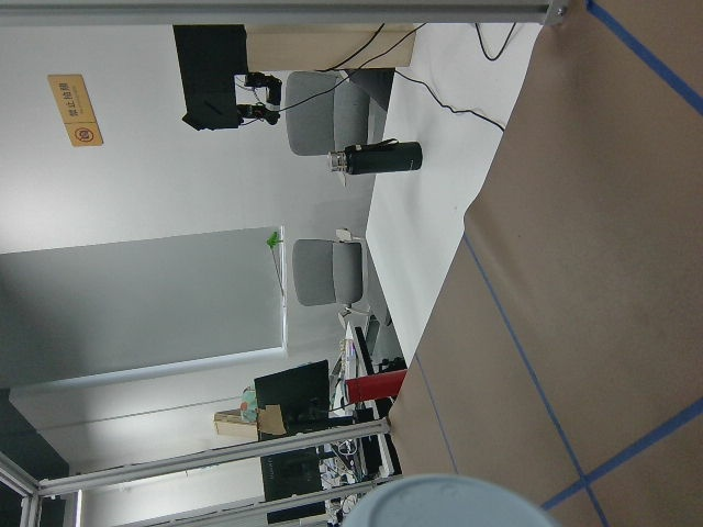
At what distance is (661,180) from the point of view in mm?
441

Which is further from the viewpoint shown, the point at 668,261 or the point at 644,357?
the point at 644,357

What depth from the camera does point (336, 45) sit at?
46.22 inches

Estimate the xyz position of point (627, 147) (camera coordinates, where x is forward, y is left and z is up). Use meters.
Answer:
(0.474, -0.257, 0.107)

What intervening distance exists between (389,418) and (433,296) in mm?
399

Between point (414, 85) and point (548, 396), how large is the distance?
0.85m

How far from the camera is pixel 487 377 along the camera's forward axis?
814 mm

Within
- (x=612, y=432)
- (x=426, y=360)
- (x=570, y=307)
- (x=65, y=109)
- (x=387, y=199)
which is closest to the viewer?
(x=612, y=432)

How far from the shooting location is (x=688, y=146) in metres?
0.41

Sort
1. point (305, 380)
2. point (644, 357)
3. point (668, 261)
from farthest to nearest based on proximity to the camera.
point (305, 380) → point (644, 357) → point (668, 261)

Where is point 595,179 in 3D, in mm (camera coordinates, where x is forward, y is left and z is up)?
(521, -249, 85)

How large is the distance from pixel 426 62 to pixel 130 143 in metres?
2.06

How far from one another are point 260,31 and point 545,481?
1.02 metres

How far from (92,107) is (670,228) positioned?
2.71 metres

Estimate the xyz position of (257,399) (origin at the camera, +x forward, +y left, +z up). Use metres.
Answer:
(2.134, 0.400, -0.577)

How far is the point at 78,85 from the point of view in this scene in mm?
2423

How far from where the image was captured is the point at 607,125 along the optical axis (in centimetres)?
49.5

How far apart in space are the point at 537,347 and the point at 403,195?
0.80m

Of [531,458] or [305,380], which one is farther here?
[305,380]

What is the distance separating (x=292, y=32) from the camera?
1134mm

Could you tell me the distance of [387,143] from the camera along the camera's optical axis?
4.045 feet

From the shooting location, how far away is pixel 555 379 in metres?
0.63

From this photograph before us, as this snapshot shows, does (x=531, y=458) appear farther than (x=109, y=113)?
No
